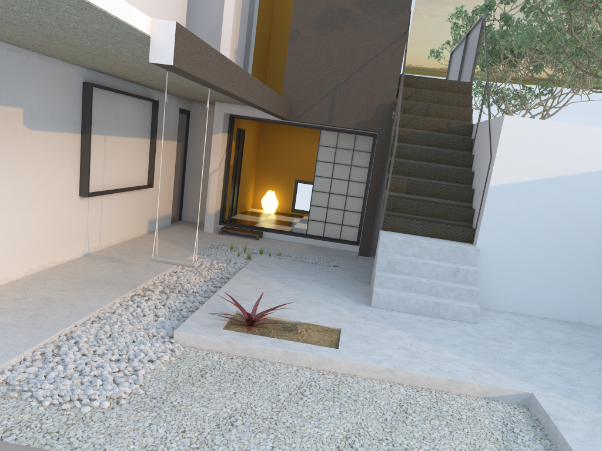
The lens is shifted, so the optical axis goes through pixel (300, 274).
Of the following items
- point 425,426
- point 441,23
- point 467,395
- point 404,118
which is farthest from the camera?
point 441,23

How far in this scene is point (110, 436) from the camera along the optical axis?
2916 mm

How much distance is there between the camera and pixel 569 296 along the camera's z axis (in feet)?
20.3

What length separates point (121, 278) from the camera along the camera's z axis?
18.8 ft

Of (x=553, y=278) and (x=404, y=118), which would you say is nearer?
(x=553, y=278)

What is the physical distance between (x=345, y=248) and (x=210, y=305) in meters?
4.55

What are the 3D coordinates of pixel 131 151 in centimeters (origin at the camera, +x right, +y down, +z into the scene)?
(-236, -172, 723)

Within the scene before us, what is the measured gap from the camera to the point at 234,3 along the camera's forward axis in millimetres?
8213

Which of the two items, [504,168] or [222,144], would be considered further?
[222,144]

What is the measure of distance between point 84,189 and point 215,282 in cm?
187

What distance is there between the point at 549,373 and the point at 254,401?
2640 millimetres

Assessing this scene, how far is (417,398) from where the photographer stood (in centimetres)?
391

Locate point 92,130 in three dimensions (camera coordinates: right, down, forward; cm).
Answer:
(-246, -170, 612)

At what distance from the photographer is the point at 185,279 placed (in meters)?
6.05

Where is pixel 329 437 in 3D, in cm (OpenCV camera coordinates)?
(18, 101, 321)

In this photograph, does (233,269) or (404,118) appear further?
(404,118)

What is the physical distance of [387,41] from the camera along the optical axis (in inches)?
305

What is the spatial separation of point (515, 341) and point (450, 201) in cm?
224

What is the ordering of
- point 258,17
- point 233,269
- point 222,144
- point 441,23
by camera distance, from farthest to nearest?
1. point 441,23
2. point 258,17
3. point 222,144
4. point 233,269

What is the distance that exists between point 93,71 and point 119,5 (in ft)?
11.8

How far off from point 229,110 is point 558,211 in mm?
5273

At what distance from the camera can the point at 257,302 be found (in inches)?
190

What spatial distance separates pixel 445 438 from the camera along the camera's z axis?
11.1ft
